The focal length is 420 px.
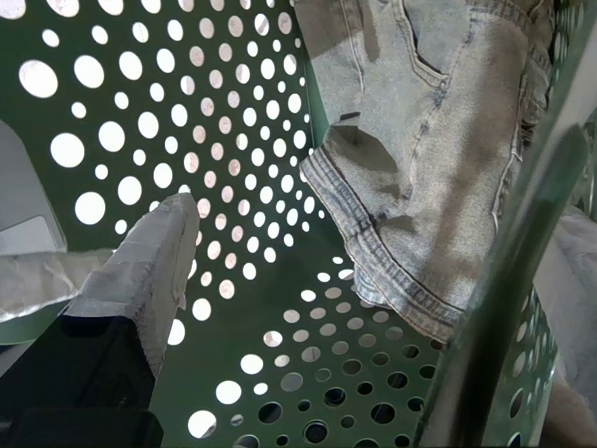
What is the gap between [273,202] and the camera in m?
0.401

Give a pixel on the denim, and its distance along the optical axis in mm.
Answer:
(425, 148), 298 mm

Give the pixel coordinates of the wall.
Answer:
(510, 272)

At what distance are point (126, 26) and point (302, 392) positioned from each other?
266mm

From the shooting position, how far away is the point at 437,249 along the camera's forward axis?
28.3 centimetres

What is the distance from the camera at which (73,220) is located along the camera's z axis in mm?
229

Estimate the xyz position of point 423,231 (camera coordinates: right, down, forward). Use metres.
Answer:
(0.086, 0.005, 0.290)

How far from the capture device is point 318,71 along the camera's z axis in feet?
1.376

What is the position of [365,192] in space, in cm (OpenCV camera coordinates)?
(5.5, -2.6, 35.0)

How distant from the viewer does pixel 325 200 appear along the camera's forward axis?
379 mm

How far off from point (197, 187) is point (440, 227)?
0.568 ft

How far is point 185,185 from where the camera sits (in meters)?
0.295

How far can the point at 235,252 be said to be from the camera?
364 millimetres

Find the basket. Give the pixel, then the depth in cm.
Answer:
(116,81), 24.5 cm

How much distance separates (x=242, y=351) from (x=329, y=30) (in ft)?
0.968

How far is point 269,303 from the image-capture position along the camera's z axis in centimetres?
38.0

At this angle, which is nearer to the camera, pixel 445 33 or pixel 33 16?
pixel 33 16

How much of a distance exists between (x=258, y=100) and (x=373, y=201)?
132 millimetres
